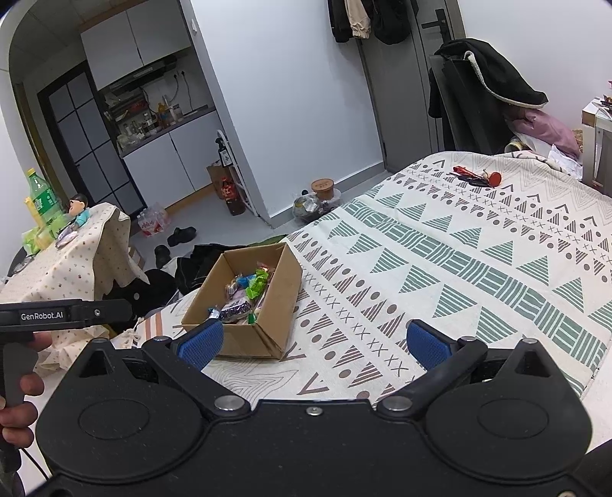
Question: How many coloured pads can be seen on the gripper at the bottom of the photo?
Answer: Two pads.

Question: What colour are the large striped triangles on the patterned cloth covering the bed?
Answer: The large striped triangles are green.

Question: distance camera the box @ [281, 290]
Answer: Approximately 0.47 m.

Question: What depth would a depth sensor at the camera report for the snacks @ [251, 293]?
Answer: It's about 0.52 m away.

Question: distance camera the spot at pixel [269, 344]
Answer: It's roughly 0.41 m from the lens.

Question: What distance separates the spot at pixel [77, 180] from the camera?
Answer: Its depth is about 2.17 m.

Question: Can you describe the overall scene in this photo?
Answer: A black gripper points into a small living space, where a large patterned cloth covers a bed-like surface with an open cardboard box of colourful packets at its edge. A small kitchen area with white cabinets is in the background on the left, and clothes hang near a grey door. A table with a green bottle and other items stands on the left.

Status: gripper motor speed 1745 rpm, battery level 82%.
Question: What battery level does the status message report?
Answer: 82%

